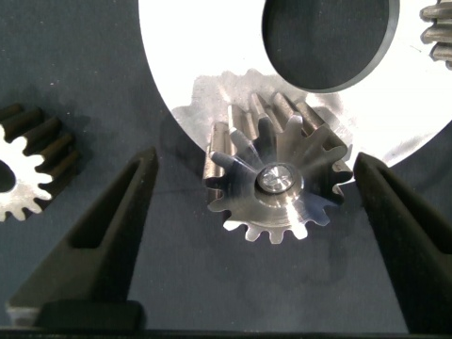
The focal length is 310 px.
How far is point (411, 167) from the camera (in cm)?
14.4
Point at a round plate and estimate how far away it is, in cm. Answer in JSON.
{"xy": [391, 108], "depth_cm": 12.7}
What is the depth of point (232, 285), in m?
0.172
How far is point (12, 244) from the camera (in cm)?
15.3
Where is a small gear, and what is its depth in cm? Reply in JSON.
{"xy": [275, 169], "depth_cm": 10.4}
